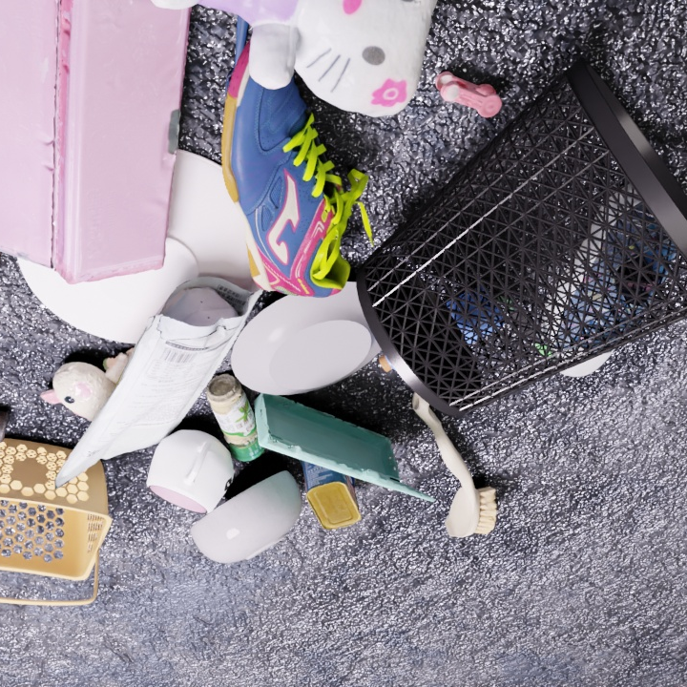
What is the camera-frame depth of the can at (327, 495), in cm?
104.5
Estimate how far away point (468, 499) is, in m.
1.025
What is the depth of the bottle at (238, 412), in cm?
94.7
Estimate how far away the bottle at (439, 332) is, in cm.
89.0
